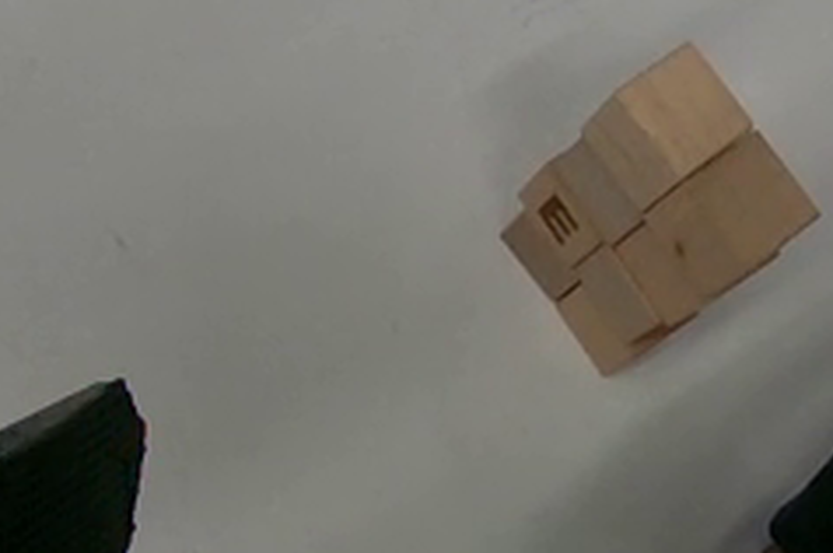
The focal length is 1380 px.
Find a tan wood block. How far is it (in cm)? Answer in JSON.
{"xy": [673, 117], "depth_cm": 36.4}
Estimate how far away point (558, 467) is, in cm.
45.2
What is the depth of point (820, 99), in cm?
53.1
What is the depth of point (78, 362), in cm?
41.1
